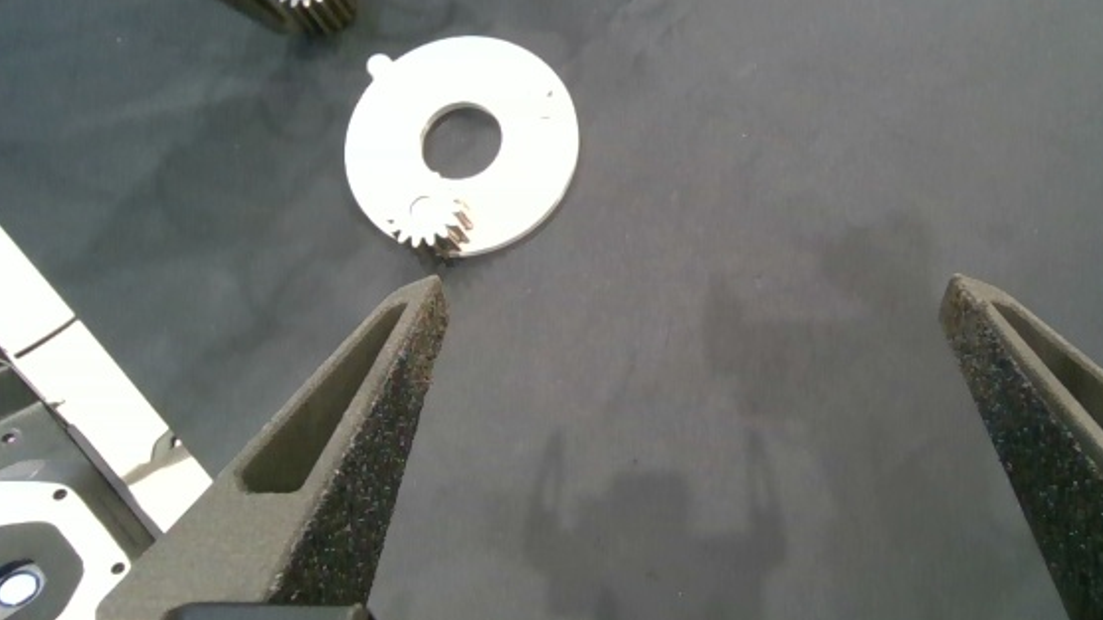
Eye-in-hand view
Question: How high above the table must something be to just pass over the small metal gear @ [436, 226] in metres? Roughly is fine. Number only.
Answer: 0.02

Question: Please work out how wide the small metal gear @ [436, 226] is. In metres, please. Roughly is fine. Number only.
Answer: 0.04

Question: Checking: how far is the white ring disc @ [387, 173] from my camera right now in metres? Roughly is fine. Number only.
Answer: 0.37

